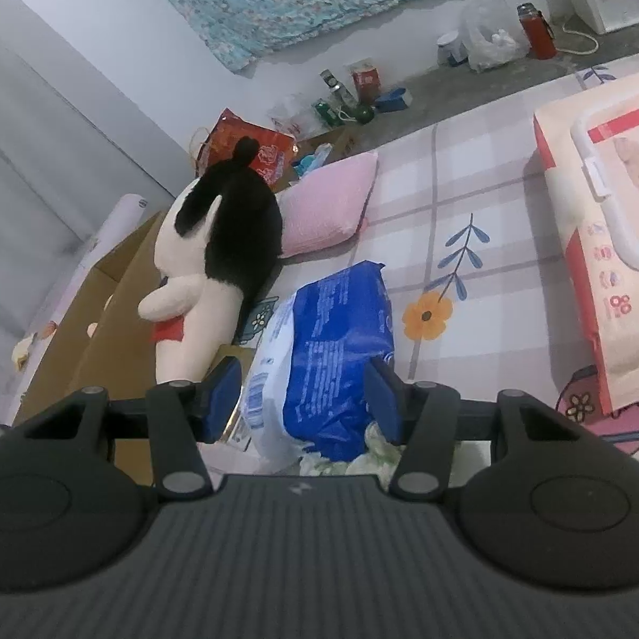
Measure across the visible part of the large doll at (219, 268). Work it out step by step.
True span ≈ 10.6 cm
Endpoints: (158, 233), (258, 291)
Span in the image = √((258 - 158)² + (291 - 233)²) = 116 px
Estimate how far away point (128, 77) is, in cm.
122.6
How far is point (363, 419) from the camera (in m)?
0.187
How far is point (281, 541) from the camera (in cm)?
4.5
